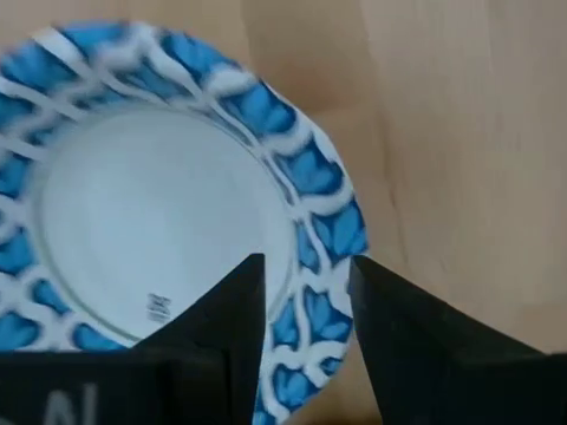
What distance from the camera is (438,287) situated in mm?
186

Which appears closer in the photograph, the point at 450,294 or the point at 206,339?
the point at 206,339

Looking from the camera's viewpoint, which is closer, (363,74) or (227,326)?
(227,326)

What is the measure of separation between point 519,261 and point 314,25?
0.458ft

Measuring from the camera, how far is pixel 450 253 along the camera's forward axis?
0.591ft

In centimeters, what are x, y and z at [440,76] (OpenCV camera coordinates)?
(6.4, -5.6, 15.7)

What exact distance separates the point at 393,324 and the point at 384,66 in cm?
11.6

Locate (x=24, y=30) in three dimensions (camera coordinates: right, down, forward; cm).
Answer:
(-11.8, -8.3, 17.2)

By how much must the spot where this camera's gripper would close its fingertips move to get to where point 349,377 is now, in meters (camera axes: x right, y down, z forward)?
(0.027, 0.071, 0.100)

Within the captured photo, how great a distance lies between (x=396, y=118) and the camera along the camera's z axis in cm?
16.4

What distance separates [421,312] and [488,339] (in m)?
0.012

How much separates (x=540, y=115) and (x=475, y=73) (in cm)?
3.2

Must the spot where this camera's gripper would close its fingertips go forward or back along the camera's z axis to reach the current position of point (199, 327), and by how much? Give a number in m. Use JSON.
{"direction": "back", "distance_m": 0.046}

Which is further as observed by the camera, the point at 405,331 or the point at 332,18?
the point at 332,18

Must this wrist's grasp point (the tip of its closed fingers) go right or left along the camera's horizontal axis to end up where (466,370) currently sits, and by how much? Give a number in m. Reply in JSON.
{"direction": "right", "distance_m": 0.018}

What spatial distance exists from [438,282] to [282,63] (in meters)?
0.125

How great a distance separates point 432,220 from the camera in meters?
0.176

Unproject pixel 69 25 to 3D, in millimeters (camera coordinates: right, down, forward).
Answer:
(-96, -84, 169)

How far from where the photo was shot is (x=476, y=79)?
0.155 meters

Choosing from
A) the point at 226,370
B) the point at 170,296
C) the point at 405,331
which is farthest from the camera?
the point at 170,296

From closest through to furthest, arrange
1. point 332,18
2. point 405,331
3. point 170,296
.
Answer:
1. point 405,331
2. point 332,18
3. point 170,296

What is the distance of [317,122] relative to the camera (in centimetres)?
16.9

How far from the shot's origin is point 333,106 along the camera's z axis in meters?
0.166

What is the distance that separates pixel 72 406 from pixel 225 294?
4.3 centimetres

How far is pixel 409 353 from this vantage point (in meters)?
0.073

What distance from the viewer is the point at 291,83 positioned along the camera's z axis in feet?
0.541

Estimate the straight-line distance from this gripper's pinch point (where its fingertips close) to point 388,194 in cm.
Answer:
8.1
